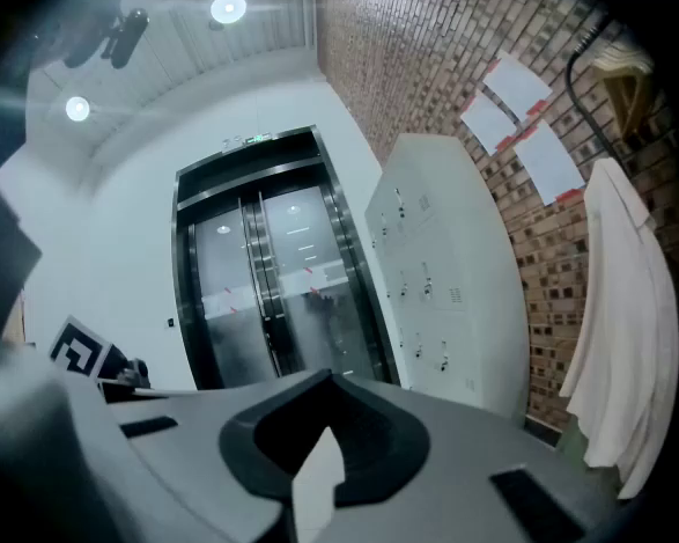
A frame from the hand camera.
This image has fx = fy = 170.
Does point (436, 300) appear deeper in the image than point (324, 147)? Return JSON. -> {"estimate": false}
i need the depth for point (351, 147)
[m] Return JSON. -> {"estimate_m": 1.89}
How far would I have to move to get from point (351, 147) to point (315, 158) in a straight line? [m] Return JSON. -> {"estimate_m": 0.48}
